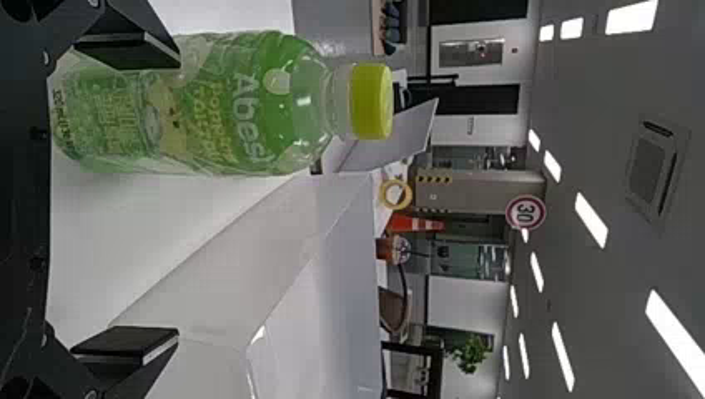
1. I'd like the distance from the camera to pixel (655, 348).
3.16 metres from the camera.
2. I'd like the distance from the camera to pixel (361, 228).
0.45 metres from the camera.
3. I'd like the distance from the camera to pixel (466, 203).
8.25 metres from the camera.
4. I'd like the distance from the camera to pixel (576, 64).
5.99 metres from the camera.
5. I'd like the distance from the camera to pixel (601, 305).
4.36 metres from the camera.
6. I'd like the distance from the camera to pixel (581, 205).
5.23 metres from the camera.
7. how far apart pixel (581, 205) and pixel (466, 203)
~3.11 metres
